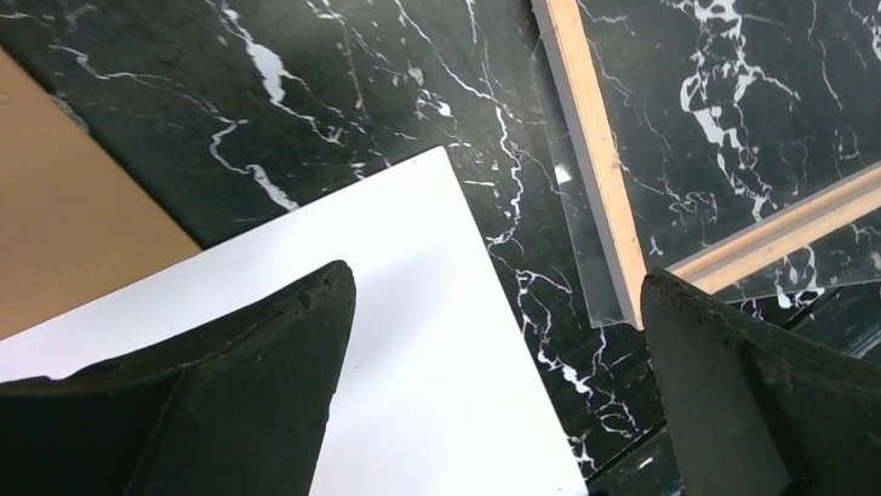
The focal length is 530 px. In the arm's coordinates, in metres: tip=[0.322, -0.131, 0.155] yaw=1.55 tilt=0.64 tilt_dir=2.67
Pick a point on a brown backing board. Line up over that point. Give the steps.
Brown backing board: at (91, 235)
Where the gripper would land: (415, 166)
Offset right in the image ≈ -0.151 m
Offset up in the image ≈ -0.022 m
Image right, in the arm's axes = (cos(yaw), sin(yaw)) = (cos(1.55), sin(1.55)) = (0.021, 1.000)
Image up, in the arm's axes = (-sin(yaw), cos(yaw)) = (-1.000, 0.021)
Move = offset right × image right + offset up × image up = -0.151 × (0.021, 1.000) + (-0.022) × (-1.000, 0.021) = (0.019, -0.151) m
New position = tip + move = (0.322, -0.131) + (0.019, -0.151) = (0.341, -0.282) m
Length of the move = √(0.019² + (-0.151)²) = 0.152 m
Already lined up (within 0.02 m)? 0.152 ≥ 0.02, so no
